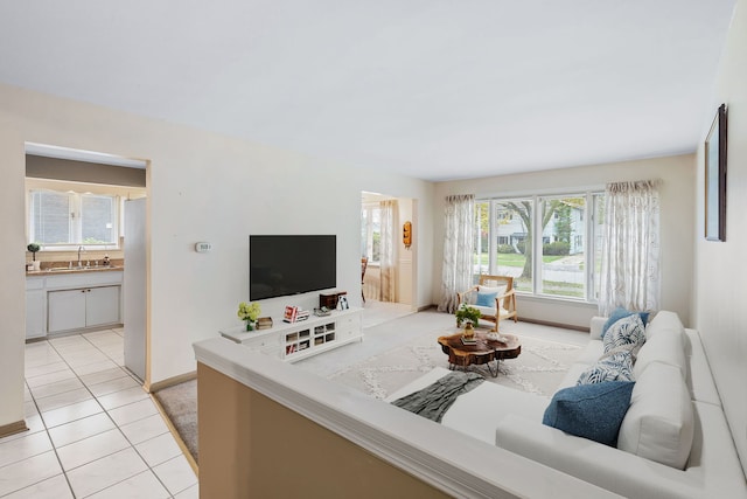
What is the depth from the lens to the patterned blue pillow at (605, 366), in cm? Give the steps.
Edge pixels: (576, 381), (632, 377)
True span across the line of sight ≈ 31.6 cm
Span in pixels = √((632 - 576)² + (381 - 377)²) = 56 px
Focal length ≈ 360 px
Distance from the camera = focal length × true span / span in pixels = 360 × 31.6 / 56 = 203.1 cm
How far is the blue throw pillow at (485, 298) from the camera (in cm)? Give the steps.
Edge pixels: (476, 299), (495, 299)
True span across the line of sight ≈ 30.5 cm
Span in pixels = 495 - 476 = 19 px
Distance from the camera = focal length × true span / span in pixels = 360 × 30.5 / 19 = 577.9 cm
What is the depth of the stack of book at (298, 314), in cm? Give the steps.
Edge pixels: (283, 313), (310, 316)
True span across the line of sight ≈ 30.9 cm
Span in pixels = √((310 - 283)² + (316 - 313)²) = 27 px
Distance from the camera = focal length × true span / span in pixels = 360 × 30.9 / 27 = 412.0 cm
